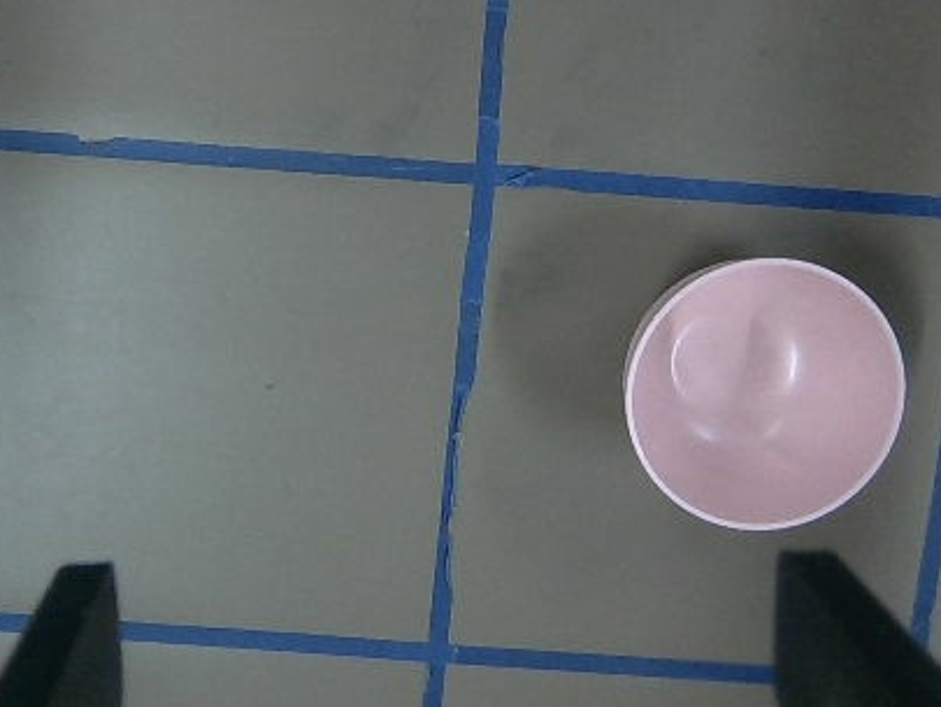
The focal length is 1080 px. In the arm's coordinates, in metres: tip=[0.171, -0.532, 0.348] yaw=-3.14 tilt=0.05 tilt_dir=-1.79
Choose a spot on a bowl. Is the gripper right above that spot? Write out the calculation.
Bowl: pixel (765, 387)
Spot straight below the gripper: (385, 274)
Error right in the image ~ 0.179 m
Error up in the image ~ -0.057 m
Image right, in the arm's axes = (cos(yaw), sin(yaw)) = (cos(-3.14), sin(-3.14)) = (-1.000, -0.002)
Image up, in the arm's axes = (-sin(yaw), cos(yaw)) = (0.002, -1.000)
Move = error right * image right + error up * image up = 0.179 * (-1.000, -0.002) + (-0.057) * (0.002, -1.000) = (-0.179, 0.057) m
Target = tip + move = (0.171, -0.532) + (-0.179, 0.057) = (-0.008, -0.475) m
Length of the move = sqrt((-0.179)**2 + 0.057**2) = 0.188 m
Lined up (within 0.02 m)? 0.188 >= 0.02, so no
